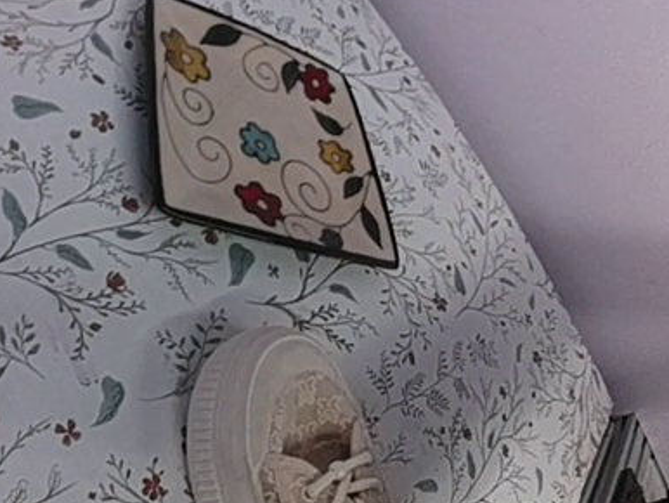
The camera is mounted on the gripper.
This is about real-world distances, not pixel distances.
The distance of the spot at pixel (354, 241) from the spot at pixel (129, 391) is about 8.4 in.
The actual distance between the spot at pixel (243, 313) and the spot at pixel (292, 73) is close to 9.4 in.
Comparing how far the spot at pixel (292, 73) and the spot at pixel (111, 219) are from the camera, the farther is the spot at pixel (292, 73).
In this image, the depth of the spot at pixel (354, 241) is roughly 17.2 in.
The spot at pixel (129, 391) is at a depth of 10.9 in.
